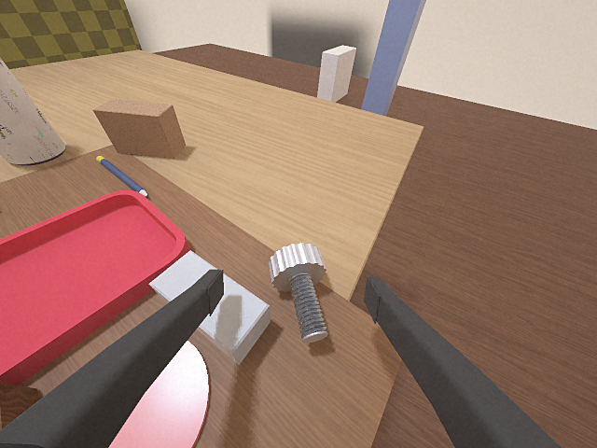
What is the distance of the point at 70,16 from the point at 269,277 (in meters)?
0.937

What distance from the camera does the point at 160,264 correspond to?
196mm

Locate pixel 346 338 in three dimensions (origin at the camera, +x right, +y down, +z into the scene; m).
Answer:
(0.039, 0.094, 0.183)

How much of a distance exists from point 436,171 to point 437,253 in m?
0.976

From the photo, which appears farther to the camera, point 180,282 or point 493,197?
point 493,197

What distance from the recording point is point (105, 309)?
0.172 m

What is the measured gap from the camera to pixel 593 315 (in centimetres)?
114.7

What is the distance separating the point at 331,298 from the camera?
0.675 feet

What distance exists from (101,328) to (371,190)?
32.5cm

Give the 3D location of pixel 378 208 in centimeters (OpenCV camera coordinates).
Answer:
(10.6, -2.0, 29.5)

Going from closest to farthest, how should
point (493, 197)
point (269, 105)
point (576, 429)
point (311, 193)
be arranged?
1. point (311, 193)
2. point (269, 105)
3. point (576, 429)
4. point (493, 197)

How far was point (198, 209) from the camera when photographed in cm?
27.1

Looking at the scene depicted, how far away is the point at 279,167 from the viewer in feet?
1.130

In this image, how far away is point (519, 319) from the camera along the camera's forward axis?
110.3 centimetres

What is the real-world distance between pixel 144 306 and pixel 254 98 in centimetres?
50.5

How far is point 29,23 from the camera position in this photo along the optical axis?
1.815ft

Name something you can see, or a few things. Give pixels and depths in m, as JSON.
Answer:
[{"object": "bolt", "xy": [298, 275], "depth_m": 0.183}, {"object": "pen", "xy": [121, 175], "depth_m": 0.290}, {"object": "can", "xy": [24, 126], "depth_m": 0.281}, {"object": "tray", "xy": [77, 276], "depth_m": 0.200}, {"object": "block", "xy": [231, 314], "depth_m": 0.155}, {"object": "box", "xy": [141, 128], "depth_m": 0.307}]

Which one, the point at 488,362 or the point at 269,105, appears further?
the point at 488,362
